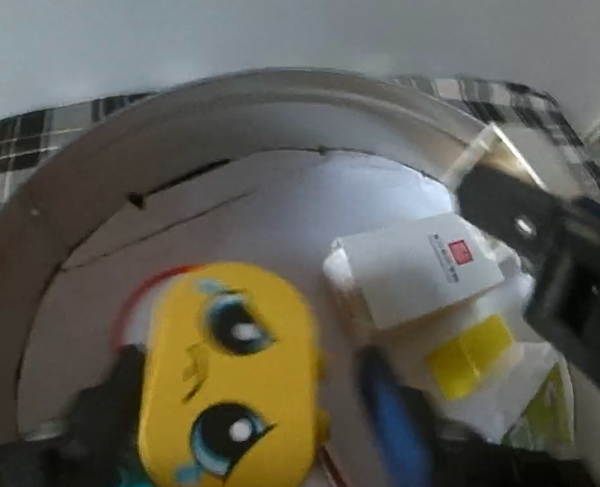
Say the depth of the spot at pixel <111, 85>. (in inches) Estimated at 7.8 in.
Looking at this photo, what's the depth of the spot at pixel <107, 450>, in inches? Maybe 2.7 in.
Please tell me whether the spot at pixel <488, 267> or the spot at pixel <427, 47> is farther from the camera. The spot at pixel <427, 47> is further away.
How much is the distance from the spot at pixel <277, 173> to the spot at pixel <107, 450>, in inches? Straight line: 5.3 in.
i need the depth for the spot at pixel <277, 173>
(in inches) That's 6.9 in.
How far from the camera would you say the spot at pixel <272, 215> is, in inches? 6.8 in, roughly.
